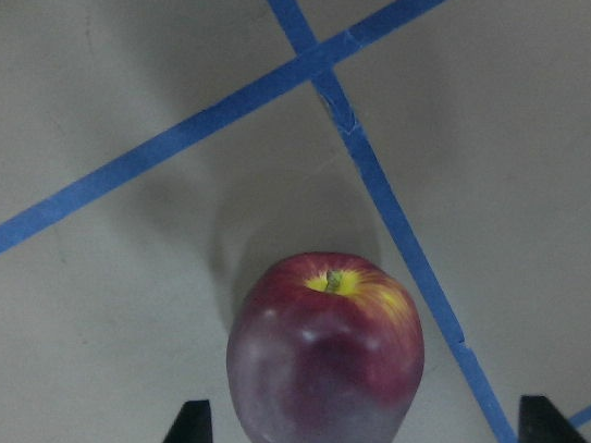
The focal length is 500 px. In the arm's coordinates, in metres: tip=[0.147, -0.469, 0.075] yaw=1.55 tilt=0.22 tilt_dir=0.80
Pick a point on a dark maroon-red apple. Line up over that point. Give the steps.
Dark maroon-red apple: pixel (325, 356)
Going straight down, the gripper lands at: (347, 370)
Error right in the image ~ -0.007 m
Error up in the image ~ 0.006 m
Image right, in the arm's axes = (cos(yaw), sin(yaw)) = (cos(1.55), sin(1.55)) = (0.021, 1.000)
Image up, in the arm's axes = (-sin(yaw), cos(yaw)) = (-1.000, 0.021)
Move = error right * image right + error up * image up = -0.007 * (0.021, 1.000) + 0.006 * (-1.000, 0.021) = (-0.006, -0.007) m
New position = tip + move = (0.147, -0.469) + (-0.006, -0.007) = (0.141, -0.476) m
Length of the move = sqrt((-0.006)**2 + (-0.007)**2) = 0.009 m
Lined up to begin with (within 0.02 m)? 0.009 < 0.02, so yes
